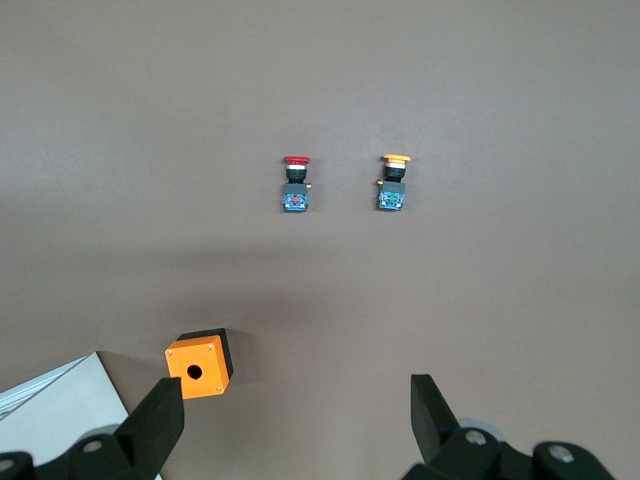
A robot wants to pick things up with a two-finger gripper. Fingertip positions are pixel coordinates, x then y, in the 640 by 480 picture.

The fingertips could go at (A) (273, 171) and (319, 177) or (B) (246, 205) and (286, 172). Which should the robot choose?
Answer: A

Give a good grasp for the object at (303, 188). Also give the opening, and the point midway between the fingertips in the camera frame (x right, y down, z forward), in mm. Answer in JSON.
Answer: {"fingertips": [[279, 182], [317, 185]], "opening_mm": 55, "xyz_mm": [-34, -84, 565]}

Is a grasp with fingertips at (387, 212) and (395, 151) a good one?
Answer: Yes

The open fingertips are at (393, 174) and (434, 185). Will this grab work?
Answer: No

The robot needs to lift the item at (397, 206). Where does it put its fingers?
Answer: [[370, 180], [409, 184]]

